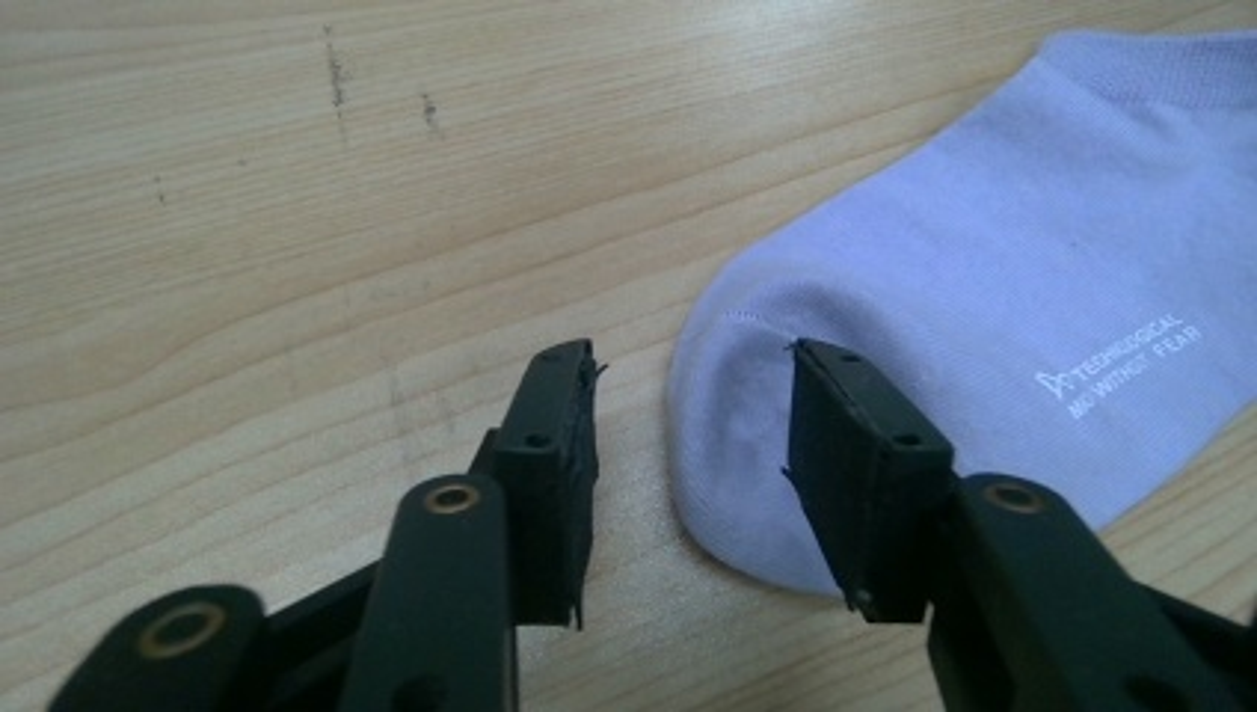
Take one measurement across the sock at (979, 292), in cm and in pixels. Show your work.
Physical size ≈ 8.3 cm
Endpoints: (891, 166), (1127, 505)
Apparent size = √((1127 − 891)² + (505 − 166)²) = 413 px
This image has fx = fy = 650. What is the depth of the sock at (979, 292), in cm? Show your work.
Distance from the camera = focal length × physical size / apparent size = 650 × 8.3 / 413 = 13.1 cm
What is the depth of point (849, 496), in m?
0.08
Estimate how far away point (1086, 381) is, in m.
0.12
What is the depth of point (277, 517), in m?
0.12
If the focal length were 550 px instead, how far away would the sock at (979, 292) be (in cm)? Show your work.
Distance from the camera = focal length × physical size / apparent size = 550 × 8.3 / 413 = 11.1 cm
